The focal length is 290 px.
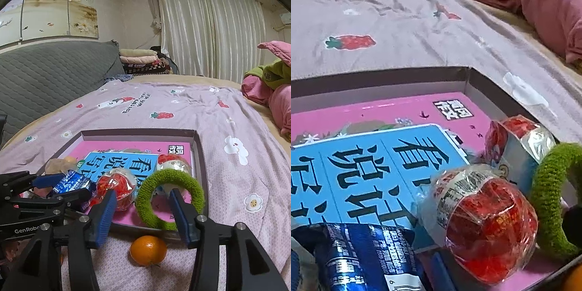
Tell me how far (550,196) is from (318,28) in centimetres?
41.3

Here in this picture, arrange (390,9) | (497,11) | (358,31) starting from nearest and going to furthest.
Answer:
(358,31), (390,9), (497,11)

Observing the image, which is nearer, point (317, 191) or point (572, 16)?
point (317, 191)

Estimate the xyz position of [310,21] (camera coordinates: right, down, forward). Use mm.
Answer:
(-201, -221, 426)

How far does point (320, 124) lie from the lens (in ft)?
0.76

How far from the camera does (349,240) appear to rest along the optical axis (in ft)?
0.36

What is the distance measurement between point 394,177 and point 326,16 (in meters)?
0.40

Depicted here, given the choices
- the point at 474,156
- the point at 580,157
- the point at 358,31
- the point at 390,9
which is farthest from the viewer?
the point at 390,9

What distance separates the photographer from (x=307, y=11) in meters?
0.46

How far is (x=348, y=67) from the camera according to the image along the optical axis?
0.33 meters

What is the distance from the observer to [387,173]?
0.20 meters

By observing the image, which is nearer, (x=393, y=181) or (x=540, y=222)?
(x=540, y=222)

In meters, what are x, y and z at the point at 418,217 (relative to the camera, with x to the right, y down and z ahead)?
(-0.011, 0.044, 0.172)

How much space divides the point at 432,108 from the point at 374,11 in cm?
35.3

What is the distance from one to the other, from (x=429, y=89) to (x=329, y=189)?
0.17 meters

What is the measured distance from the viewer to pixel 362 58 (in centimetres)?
35.4

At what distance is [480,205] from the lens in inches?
5.21

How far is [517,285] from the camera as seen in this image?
15.3 centimetres

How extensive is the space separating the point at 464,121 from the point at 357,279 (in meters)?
0.20

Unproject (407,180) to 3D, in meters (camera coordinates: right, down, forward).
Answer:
(-0.020, 0.025, 0.200)

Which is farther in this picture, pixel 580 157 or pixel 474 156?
pixel 474 156

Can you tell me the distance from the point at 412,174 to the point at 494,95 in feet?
0.46

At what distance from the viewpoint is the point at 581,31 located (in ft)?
1.74
